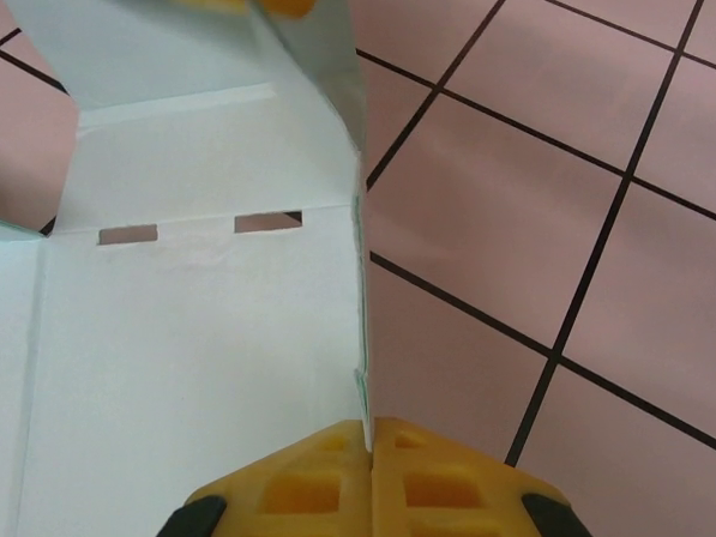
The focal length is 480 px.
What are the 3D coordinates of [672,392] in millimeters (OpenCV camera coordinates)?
(118, 47, 175)

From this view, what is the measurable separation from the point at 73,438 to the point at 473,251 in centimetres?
15.5

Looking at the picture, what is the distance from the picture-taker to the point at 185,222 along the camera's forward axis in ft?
0.47

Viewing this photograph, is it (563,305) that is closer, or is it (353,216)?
(353,216)

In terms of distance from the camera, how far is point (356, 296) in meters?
0.13

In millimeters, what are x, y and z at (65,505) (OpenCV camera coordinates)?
(-83, 68, 134)

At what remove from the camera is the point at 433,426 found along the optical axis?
166 millimetres

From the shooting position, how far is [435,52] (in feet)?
0.82

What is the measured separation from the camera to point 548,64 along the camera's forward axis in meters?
0.25

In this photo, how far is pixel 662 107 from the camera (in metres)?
0.24

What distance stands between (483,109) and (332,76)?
0.11 meters

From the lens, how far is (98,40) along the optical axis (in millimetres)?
138

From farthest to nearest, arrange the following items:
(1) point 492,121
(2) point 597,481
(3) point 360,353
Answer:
(1) point 492,121 > (2) point 597,481 > (3) point 360,353

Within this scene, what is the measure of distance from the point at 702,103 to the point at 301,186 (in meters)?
0.23

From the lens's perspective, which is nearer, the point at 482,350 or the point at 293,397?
the point at 293,397

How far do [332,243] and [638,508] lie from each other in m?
0.14

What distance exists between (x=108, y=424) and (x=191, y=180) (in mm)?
76

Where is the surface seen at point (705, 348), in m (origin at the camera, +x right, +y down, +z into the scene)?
(0.137, 0.031, 0.184)

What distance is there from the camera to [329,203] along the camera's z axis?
13.6cm

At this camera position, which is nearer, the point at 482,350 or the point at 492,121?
the point at 482,350

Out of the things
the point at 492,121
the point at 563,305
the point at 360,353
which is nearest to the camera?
the point at 360,353

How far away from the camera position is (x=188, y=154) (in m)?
0.15

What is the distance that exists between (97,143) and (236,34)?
0.208ft
